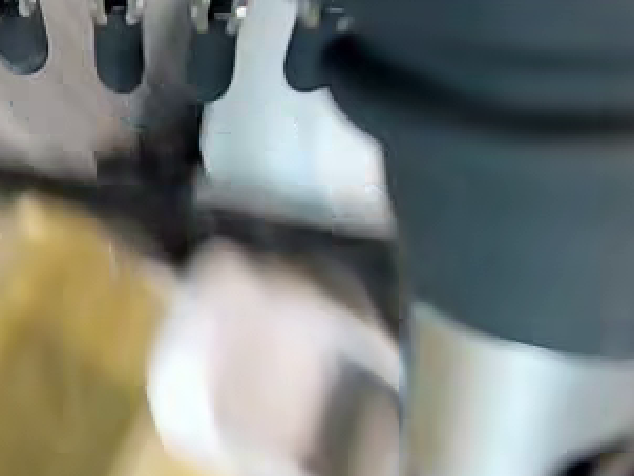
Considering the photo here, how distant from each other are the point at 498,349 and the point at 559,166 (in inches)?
0.74

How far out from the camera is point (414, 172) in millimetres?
62

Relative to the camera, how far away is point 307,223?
0.915 ft

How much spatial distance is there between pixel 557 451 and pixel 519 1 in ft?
0.135

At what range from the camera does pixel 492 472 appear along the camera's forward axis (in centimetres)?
7.0

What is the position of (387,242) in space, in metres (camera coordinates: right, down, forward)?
(0.026, 0.002, 0.262)

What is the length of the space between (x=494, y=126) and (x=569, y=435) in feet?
0.098

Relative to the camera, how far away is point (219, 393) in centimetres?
29.5

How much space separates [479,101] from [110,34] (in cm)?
14.1

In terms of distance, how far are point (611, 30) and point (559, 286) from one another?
21 mm

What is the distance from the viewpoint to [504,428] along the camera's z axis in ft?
0.218

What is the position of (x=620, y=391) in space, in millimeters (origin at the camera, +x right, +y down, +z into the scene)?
(26, 13, 62)

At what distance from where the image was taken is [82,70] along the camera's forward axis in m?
0.716

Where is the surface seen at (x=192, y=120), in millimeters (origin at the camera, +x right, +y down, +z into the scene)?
(-173, -162, 876)

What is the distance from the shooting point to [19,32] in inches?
6.46

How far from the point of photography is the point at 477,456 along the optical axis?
70 mm

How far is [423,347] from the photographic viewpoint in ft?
0.236
